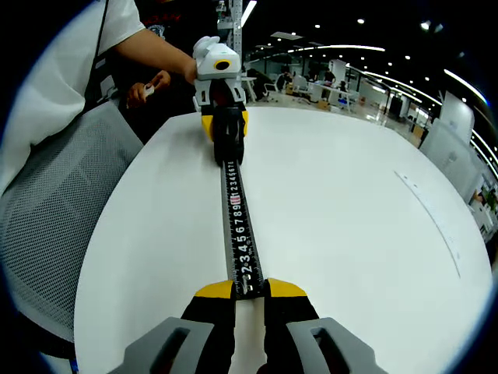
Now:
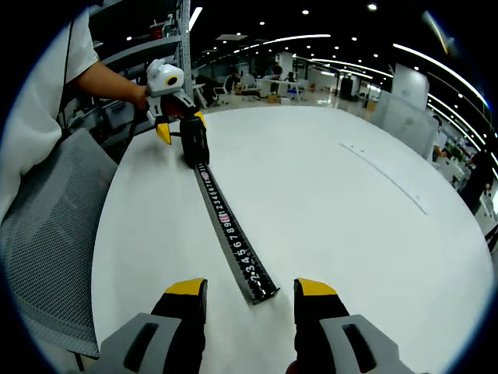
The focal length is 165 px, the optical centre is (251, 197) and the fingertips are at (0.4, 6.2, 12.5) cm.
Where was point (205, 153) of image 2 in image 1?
[239, 150]
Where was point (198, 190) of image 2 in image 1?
[218, 185]
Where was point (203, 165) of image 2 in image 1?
[233, 163]
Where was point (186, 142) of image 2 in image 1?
[216, 133]
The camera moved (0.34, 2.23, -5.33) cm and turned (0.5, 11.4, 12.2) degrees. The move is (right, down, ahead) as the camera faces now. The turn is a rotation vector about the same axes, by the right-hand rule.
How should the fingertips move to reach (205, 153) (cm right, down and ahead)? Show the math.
Match in image 1: (239, 150)
Lens distortion: too large to triangulate
Depth by eye: about 28.7 cm
Right of the camera: about -8.5 cm
Down from the camera: about -7.9 cm
From the fingertips = (right, down, depth) - fingertips = (-8.5, -7.9, 28.7) - (0.4, 6.2, 12.5) = (-8.9, -14.1, 16.2) cm
Between the fingers? no
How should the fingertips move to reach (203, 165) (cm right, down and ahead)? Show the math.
Match in image 1: (233, 163)
Lens distortion: too large to triangulate
Depth by eye: about 28.6 cm
Right of the camera: about -8.7 cm
Down from the camera: about -5.7 cm
From the fingertips = (right, down, depth) - fingertips = (-8.7, -5.7, 28.6) - (0.4, 6.2, 12.5) = (-9.1, -11.9, 16.1) cm
Between the fingers? no
